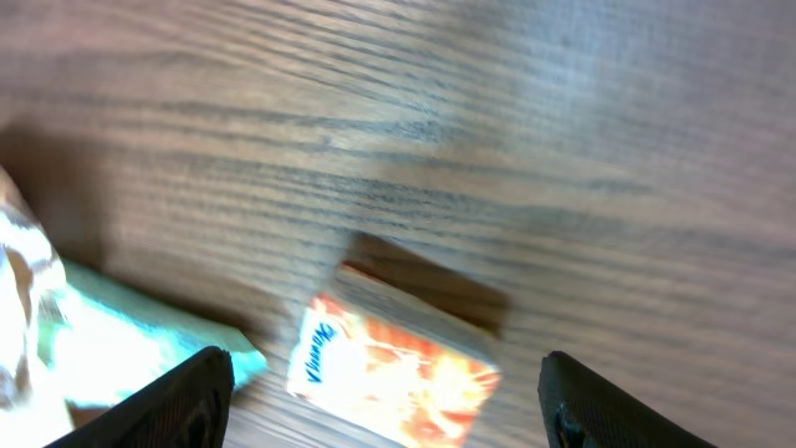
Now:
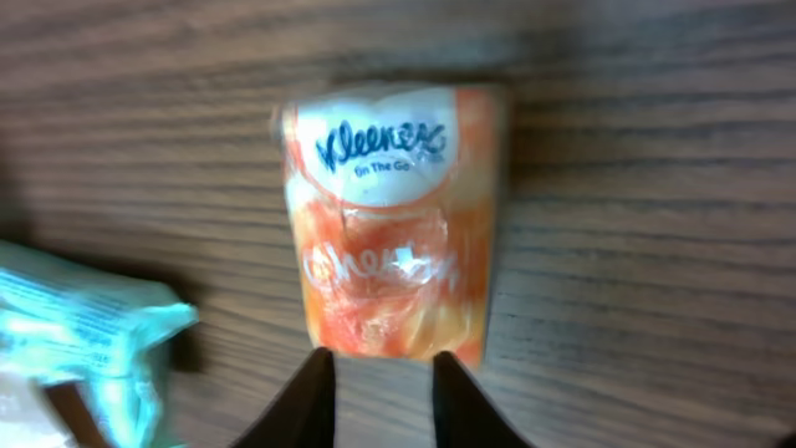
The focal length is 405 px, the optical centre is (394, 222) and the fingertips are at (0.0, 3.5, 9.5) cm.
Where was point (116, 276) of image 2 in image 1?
[194, 317]
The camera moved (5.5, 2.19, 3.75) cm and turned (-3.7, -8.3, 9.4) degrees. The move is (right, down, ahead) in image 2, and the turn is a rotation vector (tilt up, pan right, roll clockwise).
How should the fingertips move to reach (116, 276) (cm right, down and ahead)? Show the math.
Match in image 1: (194, 317)
Lens distortion: small
With the camera's turn undone = (194, 317) rotated by (3.7, 8.3, -9.4) degrees = (279, 310)
Parallax in x = 279 - 116 = 163 px
Pixels from centre = 279 - 394 = -115 px
Depth = (focal length * move right - pixels from centre * move ahead) / parallax = (405 * 5.5 - (-115) * 3.75) / 163 = (2227.5 - (-431.25)) / 163 = 2658.75 / 163 = 16.3 cm
Right of the camera = (x - centre x) * depth / focal length = (116 - 394) * 16.3 / 405 = -11.2 cm
Down from the camera = (y - centre y) * depth / focal length = (276 - 222) * 16.3 / 405 = 2.2 cm
From the fingertips = (right, down, depth) - fingertips = (-11.2, 2.2, 16.3) - (0.0, 3.5, 9.5) = (-11.2, -1.3, 6.8) cm
Between the fingers? no
